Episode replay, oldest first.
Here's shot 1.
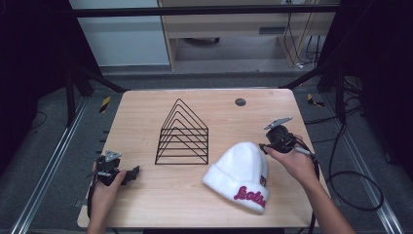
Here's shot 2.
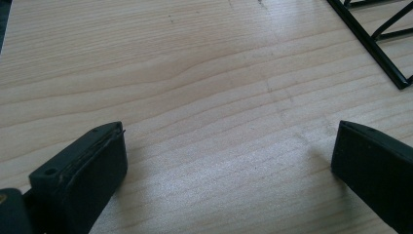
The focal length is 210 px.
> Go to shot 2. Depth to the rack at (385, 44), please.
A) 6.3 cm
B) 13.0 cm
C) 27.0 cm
B
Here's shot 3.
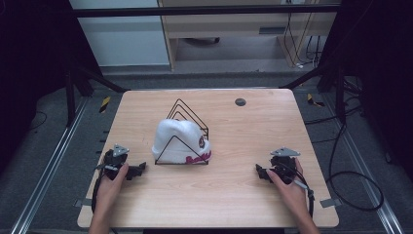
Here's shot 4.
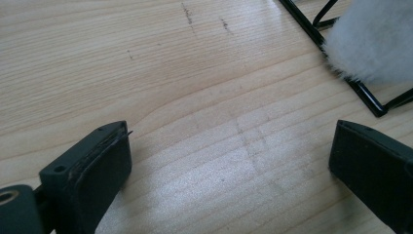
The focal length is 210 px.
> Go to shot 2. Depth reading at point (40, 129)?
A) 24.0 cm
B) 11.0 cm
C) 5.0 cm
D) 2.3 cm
B
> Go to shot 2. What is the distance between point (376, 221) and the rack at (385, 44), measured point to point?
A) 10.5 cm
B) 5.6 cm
A
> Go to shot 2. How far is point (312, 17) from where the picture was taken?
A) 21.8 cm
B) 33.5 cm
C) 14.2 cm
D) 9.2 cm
C
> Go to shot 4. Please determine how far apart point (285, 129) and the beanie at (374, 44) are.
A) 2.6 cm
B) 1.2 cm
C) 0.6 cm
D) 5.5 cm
D
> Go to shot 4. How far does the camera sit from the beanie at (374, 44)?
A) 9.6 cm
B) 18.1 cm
A
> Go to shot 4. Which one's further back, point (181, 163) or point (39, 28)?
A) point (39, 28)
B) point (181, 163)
A
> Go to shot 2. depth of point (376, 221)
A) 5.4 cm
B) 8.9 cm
B
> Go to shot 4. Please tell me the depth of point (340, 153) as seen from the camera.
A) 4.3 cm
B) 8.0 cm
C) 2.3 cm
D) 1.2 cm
B
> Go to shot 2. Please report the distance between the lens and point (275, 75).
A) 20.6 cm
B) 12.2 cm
B
